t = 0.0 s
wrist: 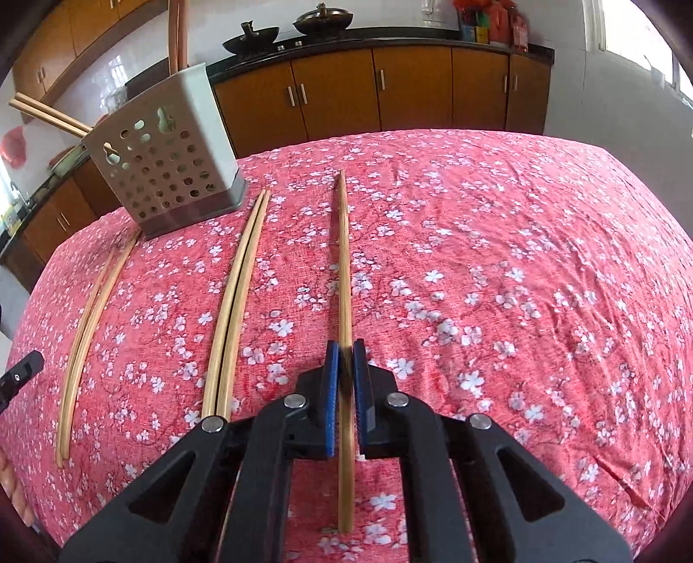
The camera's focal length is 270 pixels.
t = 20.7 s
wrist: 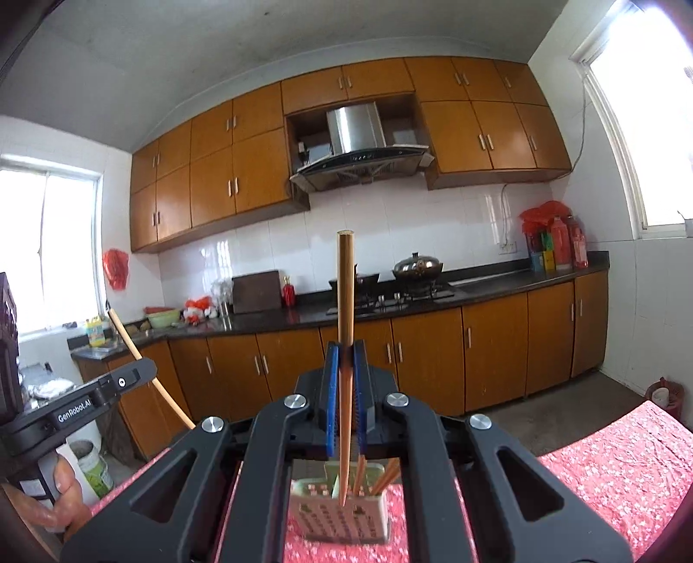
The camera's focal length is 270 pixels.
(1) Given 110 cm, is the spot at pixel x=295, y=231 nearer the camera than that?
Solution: no
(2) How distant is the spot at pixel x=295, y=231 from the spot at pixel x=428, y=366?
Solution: around 138.6 cm
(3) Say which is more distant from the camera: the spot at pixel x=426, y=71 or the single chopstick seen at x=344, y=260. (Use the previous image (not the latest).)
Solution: the spot at pixel x=426, y=71
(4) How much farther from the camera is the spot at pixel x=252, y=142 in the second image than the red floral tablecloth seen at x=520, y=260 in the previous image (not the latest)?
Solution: 148.2 cm
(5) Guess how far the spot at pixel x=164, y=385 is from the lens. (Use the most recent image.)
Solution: around 147.8 cm
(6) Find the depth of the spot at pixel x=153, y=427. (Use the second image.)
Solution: around 124.5 cm
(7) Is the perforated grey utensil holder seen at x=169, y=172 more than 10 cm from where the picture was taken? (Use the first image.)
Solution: yes
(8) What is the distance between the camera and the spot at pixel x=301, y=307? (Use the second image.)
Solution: around 187.6 cm
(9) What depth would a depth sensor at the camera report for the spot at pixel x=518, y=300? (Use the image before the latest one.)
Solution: around 13.9 cm
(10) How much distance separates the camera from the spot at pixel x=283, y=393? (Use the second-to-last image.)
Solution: around 12.5 cm
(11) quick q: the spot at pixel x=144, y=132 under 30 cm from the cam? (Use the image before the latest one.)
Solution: yes
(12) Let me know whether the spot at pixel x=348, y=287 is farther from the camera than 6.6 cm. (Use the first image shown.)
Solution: yes
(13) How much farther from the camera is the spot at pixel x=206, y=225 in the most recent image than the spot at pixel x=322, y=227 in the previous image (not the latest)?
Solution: 156.6 cm
